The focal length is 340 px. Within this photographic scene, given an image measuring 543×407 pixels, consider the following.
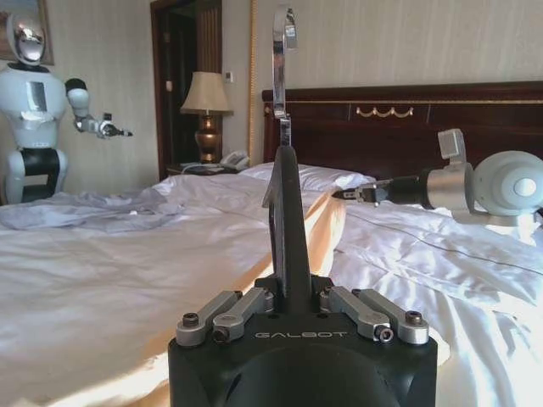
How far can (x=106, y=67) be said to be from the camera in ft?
10.832

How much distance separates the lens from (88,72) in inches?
126.09

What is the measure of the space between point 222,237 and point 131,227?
335 mm

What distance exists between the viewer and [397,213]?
1220mm

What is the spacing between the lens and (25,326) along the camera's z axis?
0.614 m

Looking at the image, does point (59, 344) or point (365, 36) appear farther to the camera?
point (365, 36)

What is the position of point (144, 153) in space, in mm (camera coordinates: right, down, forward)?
(-1457, -620, 3771)

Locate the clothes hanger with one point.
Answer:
(286, 230)

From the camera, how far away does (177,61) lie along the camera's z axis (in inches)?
143.56

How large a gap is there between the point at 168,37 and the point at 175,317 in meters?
3.608

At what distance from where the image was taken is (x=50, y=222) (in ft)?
3.758

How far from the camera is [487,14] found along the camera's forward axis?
62.90 inches

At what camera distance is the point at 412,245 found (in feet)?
3.289

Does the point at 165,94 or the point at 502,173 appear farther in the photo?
the point at 165,94

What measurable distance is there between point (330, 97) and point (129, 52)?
2412 mm

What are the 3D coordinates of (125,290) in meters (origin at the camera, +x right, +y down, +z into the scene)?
(-0.332, 0.185, 0.744)

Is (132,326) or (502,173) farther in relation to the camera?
(132,326)

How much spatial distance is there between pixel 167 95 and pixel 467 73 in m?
3.002
